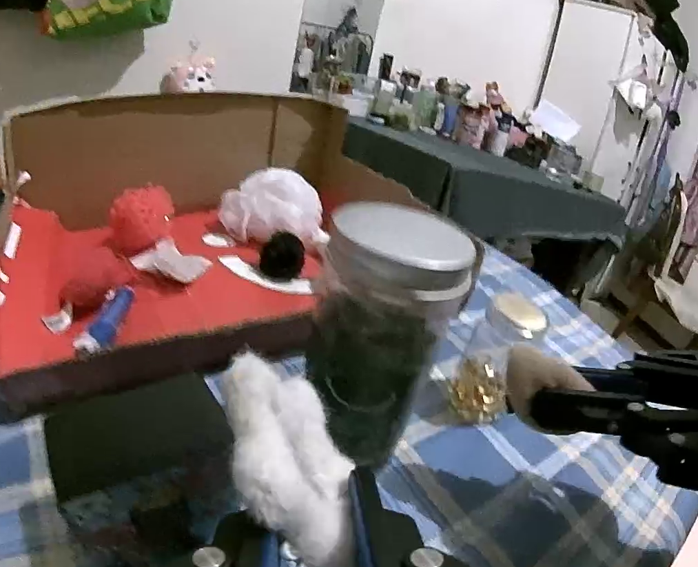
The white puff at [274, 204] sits 390 millimeters from the camera.
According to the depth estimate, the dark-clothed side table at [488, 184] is 1014 millimeters from the camera.
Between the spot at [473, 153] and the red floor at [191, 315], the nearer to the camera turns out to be the red floor at [191, 315].
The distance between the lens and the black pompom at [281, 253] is 341 millimeters.
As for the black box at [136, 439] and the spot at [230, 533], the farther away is the black box at [136, 439].
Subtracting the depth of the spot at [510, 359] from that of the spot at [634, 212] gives 1797 millimeters.
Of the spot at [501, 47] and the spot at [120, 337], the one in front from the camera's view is the spot at [120, 337].
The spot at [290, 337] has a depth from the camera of 260 millimeters.
